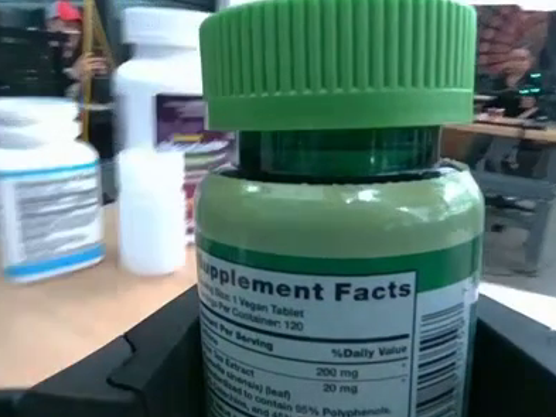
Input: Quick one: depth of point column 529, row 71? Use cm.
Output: 368.3 cm.
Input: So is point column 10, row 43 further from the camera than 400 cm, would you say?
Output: No.
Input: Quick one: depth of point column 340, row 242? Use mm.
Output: 60 mm.
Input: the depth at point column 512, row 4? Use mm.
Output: 3705 mm.
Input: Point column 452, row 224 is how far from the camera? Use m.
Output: 0.064 m.
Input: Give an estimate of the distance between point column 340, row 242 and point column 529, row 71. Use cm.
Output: 430.3 cm.
